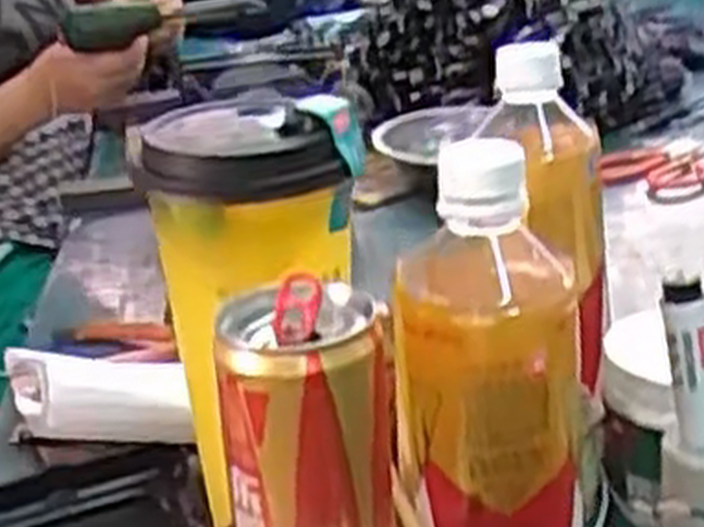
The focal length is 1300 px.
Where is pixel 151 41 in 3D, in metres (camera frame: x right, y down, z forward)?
(-0.200, -0.222, 1.308)

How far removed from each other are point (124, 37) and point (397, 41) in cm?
26.9

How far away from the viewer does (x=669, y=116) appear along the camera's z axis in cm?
118.0

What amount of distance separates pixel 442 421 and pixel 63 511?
7.72 inches

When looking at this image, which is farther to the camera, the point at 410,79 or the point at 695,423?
the point at 410,79

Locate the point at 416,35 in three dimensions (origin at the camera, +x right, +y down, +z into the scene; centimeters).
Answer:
(6.0, -21.2, 121.6)

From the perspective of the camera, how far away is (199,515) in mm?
570

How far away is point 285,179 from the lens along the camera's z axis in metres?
0.472

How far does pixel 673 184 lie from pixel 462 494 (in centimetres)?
61.6

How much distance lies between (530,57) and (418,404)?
8.58 inches

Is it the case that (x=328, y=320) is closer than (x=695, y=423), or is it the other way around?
(x=328, y=320)

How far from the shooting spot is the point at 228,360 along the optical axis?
16.35 inches

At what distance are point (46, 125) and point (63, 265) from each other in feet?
1.439

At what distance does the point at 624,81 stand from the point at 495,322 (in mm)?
736

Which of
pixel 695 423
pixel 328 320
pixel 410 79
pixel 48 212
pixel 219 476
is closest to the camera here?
pixel 328 320

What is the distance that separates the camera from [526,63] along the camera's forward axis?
2.028 ft

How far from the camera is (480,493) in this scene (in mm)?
465

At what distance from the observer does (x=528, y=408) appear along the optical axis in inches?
18.04

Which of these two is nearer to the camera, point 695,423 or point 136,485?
point 695,423

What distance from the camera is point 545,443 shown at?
1.529 feet

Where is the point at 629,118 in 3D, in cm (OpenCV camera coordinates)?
(24.8, -13.0, 116.0)

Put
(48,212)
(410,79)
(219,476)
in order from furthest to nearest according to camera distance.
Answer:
1. (48,212)
2. (410,79)
3. (219,476)

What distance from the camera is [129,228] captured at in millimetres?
967
